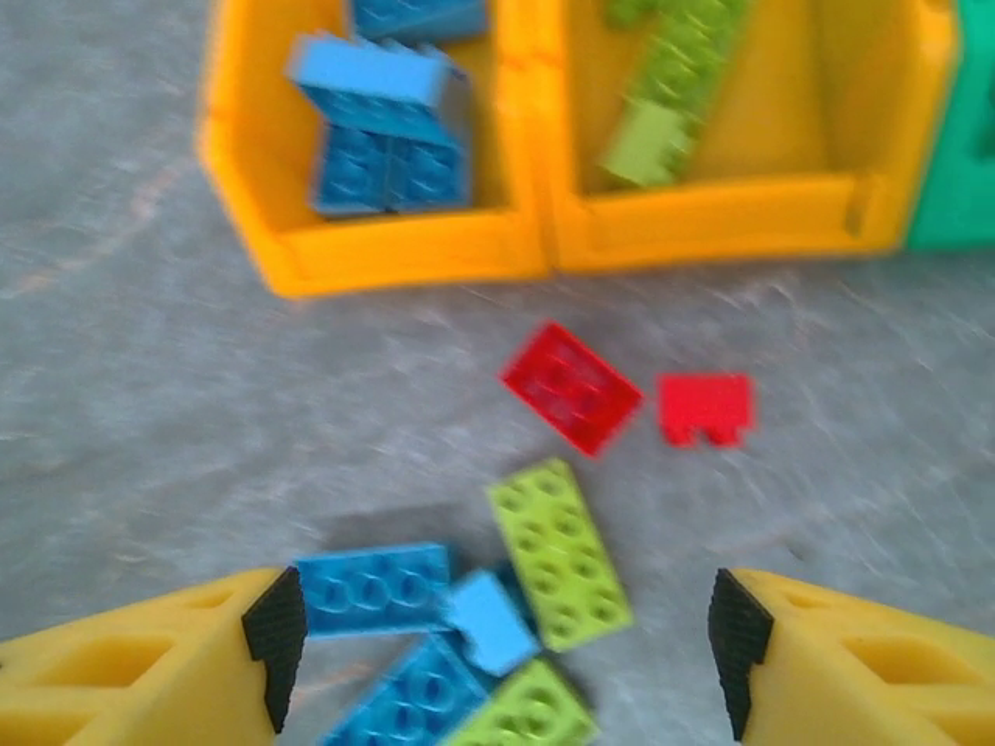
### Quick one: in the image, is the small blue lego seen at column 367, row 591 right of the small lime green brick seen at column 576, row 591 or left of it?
left

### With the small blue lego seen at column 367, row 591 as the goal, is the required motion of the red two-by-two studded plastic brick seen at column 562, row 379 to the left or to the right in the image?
left

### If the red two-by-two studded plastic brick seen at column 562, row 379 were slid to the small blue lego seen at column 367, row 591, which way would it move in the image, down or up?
down

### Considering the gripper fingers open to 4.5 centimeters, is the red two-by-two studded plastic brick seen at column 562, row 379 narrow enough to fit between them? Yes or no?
yes

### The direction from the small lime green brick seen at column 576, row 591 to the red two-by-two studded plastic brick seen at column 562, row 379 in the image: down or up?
up

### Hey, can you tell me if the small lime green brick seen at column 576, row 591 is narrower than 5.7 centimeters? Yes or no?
yes

